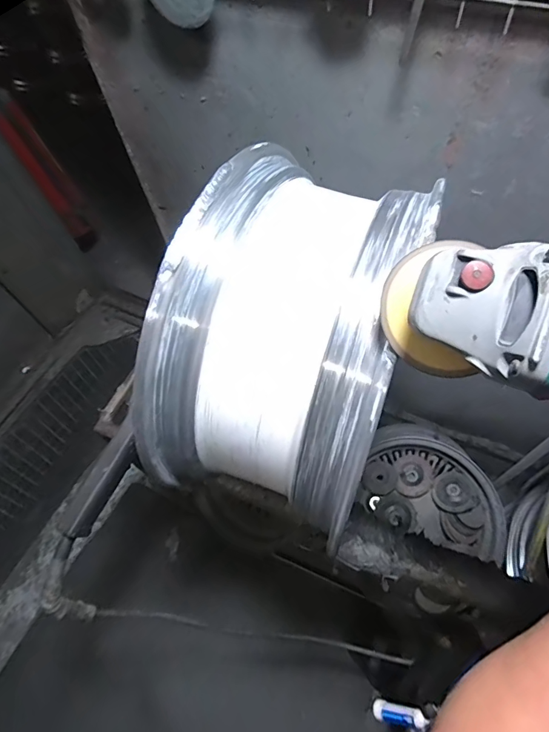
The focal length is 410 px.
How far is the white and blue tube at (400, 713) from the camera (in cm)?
48.5
